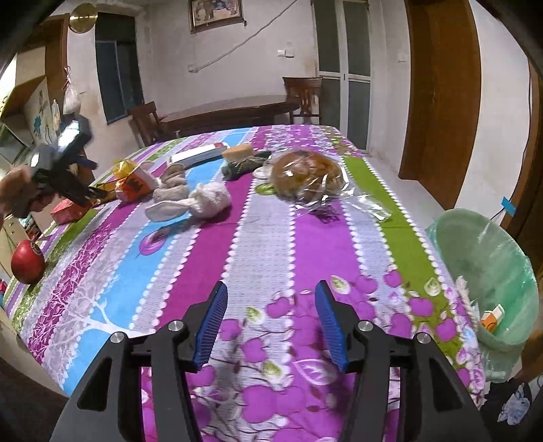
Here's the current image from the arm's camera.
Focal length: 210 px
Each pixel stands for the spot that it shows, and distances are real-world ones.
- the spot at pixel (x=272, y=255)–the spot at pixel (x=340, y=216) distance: 9.4 centimeters.
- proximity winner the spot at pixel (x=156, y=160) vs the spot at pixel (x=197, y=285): The spot at pixel (x=197, y=285).
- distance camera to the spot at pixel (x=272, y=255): 19.1 centimeters.
